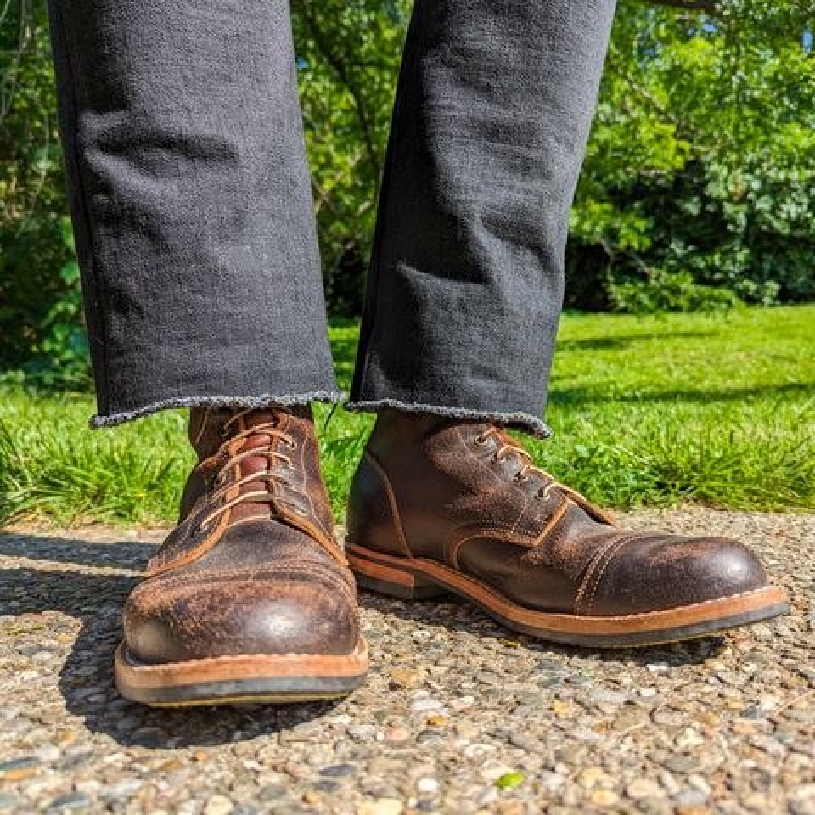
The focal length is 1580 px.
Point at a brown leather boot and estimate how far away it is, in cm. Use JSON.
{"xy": [533, 544], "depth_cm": 97.9}
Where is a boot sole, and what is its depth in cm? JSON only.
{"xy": [562, 625], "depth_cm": 95.7}
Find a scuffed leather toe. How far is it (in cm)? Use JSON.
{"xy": [240, 615], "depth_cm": 83.7}
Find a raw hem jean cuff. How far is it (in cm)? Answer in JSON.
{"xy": [223, 404], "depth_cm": 93.7}
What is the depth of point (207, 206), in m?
0.920
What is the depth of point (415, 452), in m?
1.023
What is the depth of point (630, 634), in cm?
93.0
